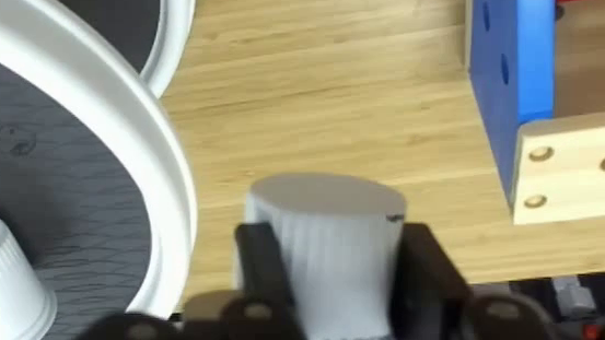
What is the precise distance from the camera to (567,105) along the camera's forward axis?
0.470 m

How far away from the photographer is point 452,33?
486 mm

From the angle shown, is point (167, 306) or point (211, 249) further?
point (211, 249)

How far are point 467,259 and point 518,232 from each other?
4.7cm

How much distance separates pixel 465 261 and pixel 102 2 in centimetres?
38.6

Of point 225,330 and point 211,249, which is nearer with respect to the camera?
point 225,330

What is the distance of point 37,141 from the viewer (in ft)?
0.912

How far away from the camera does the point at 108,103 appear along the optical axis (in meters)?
0.256

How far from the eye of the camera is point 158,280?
34.0 centimetres

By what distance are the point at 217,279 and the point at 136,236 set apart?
355mm

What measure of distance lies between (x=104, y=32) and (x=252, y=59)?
0.095 meters

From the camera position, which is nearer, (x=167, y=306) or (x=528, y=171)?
(x=167, y=306)

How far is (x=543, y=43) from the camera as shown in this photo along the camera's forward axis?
14.49 inches

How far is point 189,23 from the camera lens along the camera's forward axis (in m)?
0.439

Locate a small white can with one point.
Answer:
(335, 286)

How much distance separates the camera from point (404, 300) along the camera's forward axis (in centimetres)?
16.4

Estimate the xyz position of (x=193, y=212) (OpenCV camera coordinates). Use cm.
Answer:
(-4.5, 1.7, 32.3)

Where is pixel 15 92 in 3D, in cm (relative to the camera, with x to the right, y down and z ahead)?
(-9.5, -2.6, 25.8)
